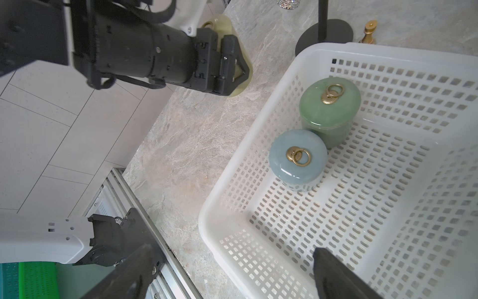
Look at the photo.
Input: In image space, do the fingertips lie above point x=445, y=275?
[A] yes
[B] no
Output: [A]
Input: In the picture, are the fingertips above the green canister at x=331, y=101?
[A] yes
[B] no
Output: [B]
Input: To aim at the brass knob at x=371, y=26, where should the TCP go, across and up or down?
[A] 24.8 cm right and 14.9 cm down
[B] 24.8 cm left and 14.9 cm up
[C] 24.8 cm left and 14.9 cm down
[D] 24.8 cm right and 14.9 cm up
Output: [D]
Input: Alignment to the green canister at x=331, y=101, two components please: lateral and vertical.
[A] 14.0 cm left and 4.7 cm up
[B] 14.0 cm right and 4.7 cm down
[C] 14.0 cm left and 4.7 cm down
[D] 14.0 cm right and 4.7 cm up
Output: [D]
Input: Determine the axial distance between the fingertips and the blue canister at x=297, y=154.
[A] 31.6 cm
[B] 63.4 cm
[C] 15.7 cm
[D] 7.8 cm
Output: [C]
